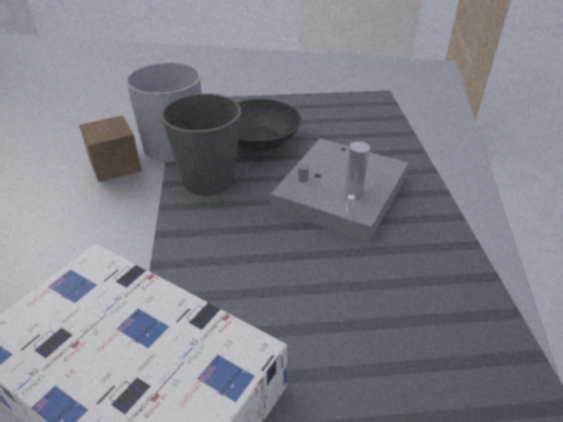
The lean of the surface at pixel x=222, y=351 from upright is 90 deg.
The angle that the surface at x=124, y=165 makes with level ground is 90 deg.
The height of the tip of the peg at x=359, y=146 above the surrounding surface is 6.1 centimeters.
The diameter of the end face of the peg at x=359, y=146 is 2.0 centimeters.
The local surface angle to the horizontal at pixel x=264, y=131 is 2 deg.
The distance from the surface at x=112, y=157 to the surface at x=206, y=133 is 14.3 centimeters.
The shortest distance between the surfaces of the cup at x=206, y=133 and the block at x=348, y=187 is 5.8 centimeters.
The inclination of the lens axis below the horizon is 40 deg.
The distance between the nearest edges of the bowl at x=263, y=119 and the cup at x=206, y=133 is 1.8 centimeters.
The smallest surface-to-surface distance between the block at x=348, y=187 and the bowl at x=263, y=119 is 3.0 centimeters.
